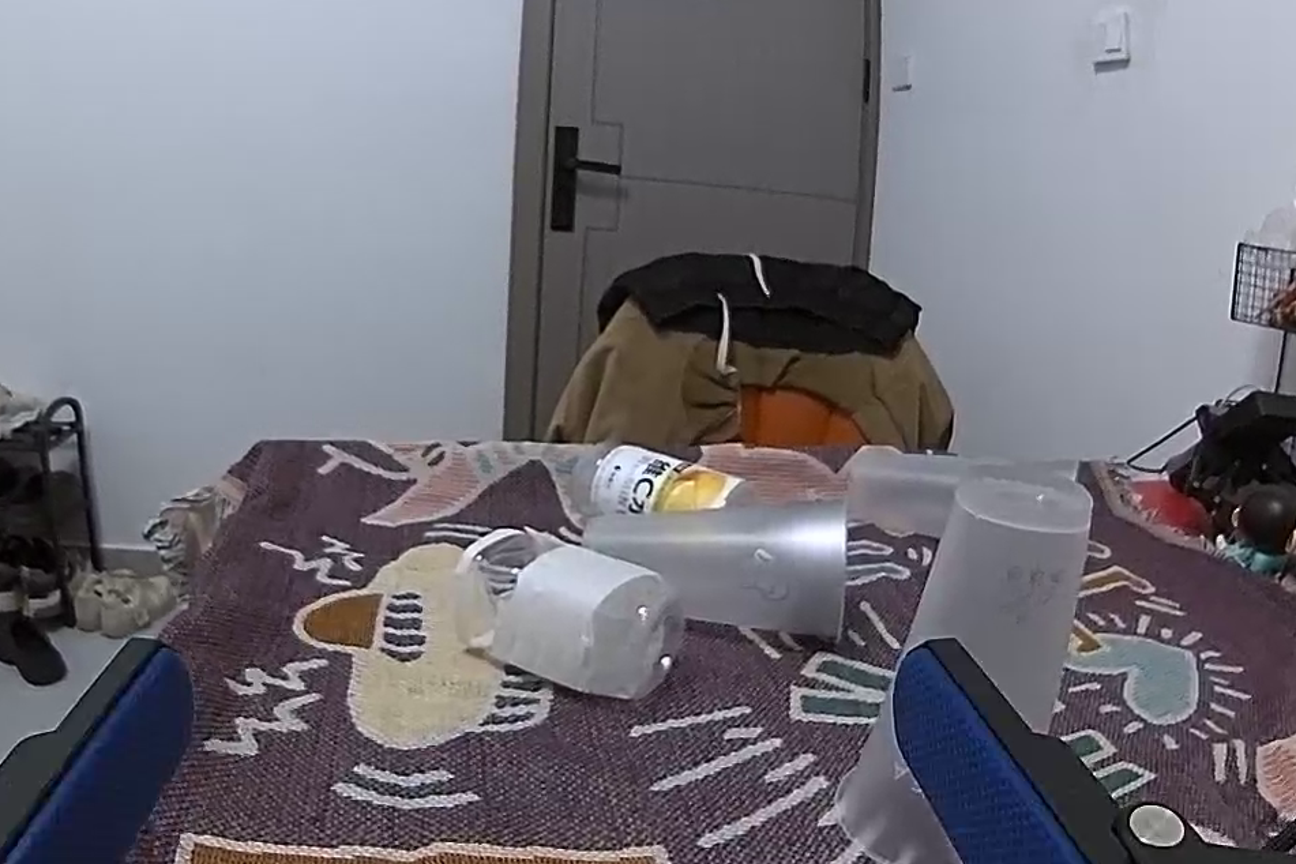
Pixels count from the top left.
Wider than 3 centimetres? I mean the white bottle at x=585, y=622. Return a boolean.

True

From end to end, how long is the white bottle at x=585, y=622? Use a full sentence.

The actual length of the white bottle at x=585, y=622 is close to 10.3 centimetres.

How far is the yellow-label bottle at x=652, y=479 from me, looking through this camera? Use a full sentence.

The distance from the camera to the yellow-label bottle at x=652, y=479 is 56.7 centimetres.

